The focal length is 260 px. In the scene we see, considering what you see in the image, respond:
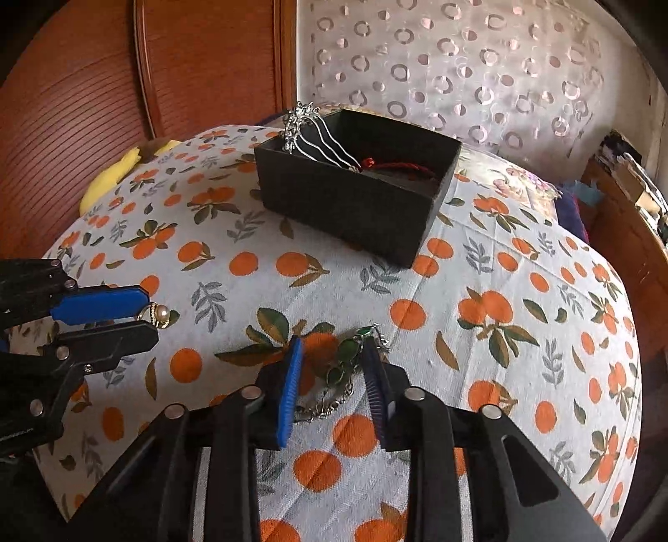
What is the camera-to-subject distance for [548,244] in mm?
193

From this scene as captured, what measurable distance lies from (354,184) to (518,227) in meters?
0.188

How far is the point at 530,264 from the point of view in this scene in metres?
0.174

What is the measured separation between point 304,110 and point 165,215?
0.158 m

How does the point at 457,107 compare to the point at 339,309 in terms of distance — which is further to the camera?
the point at 457,107

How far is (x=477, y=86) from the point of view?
3.935 feet

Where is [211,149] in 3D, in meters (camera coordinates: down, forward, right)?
(-0.184, 0.296, -0.168)

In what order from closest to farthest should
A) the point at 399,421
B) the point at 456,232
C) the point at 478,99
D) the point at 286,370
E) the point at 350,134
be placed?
1. the point at 399,421
2. the point at 286,370
3. the point at 456,232
4. the point at 350,134
5. the point at 478,99

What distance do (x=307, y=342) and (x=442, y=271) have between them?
0.337 feet

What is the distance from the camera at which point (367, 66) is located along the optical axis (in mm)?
1449

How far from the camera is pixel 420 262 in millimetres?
170

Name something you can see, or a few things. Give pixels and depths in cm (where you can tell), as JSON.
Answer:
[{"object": "red cord", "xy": [397, 166]}, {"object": "silver chain", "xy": [340, 367]}, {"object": "yellow cloth", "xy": [117, 170]}, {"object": "silver hair comb", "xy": [309, 133], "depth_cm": 18.6}, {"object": "wooden headboard", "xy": [105, 83]}]

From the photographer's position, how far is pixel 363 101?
170.0 cm

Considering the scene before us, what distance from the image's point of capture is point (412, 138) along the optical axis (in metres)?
0.205

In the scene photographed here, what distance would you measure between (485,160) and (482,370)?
116.9 cm

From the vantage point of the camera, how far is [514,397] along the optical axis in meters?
0.109

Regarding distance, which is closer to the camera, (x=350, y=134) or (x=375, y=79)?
(x=350, y=134)

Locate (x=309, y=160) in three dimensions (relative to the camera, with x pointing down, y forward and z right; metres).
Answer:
(-0.072, 0.141, -0.014)
